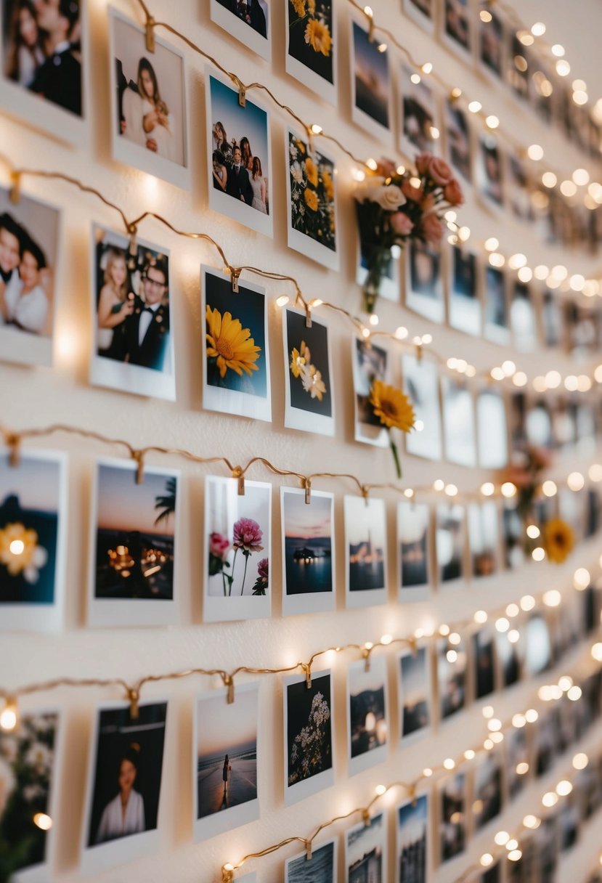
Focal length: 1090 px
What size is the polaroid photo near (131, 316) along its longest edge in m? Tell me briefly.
0.107 m end to end.
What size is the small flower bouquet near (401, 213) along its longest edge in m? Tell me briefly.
0.146 m end to end.
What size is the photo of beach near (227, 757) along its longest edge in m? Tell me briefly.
0.101 m end to end.
